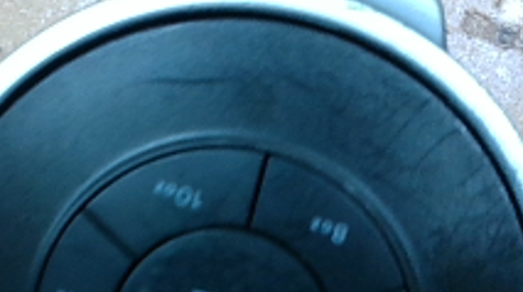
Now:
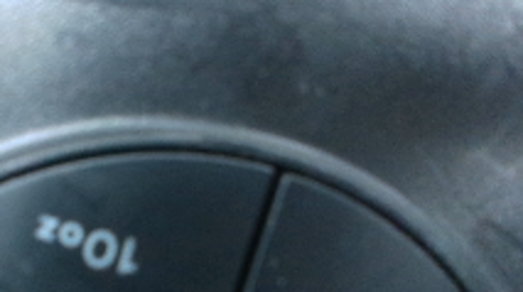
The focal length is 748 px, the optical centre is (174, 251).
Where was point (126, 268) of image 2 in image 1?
[196, 204]
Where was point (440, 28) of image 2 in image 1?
[341, 83]
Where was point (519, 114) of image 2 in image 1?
[385, 121]
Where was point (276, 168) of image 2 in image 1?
[265, 153]
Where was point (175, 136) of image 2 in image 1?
[217, 141]
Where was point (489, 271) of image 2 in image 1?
[379, 200]
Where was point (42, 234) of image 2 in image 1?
[157, 190]
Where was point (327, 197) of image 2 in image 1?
[292, 166]
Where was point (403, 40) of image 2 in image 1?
[323, 90]
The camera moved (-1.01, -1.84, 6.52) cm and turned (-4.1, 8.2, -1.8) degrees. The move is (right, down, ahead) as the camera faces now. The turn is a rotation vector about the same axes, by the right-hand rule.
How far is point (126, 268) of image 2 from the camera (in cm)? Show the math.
Same point in image 1: (196, 204)
Lens distortion: small
With the camera's turn undone = (196, 204) rotated by (4.1, -8.2, 1.8) degrees = (91, 148)
Shift in y = 148 − 268 = -120 px
Pixels from centre = 148 − 251 = -103 px
Depth = (focal length × move down − pixels from centre × move ahead) ÷ shift = (748 × (-1.84) − (-103) × 6.52) ÷ (-120) = (-1376.32 − (-671.56)) ÷ (-120) = -704.76 ÷ (-120) = 5.9 cm
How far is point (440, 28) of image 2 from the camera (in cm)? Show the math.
Same point in image 1: (341, 83)
Lens distortion: small
With the camera's turn undone = (341, 83) rotated by (4.1, -8.2, 1.8) degrees = (239, 34)
Shift in x = 239 − 440 = -201 px
Pixels from centre = 239 − 174 = 65 px
Depth = (focal length × move right − pixels from centre × move ahead) ÷ shift = (748 × (-1.01) − 65 × 6.52) ÷ (-201) = (-755.48 − 423.8) ÷ (-201) = -1179.28 ÷ (-201) = 5.9 cm
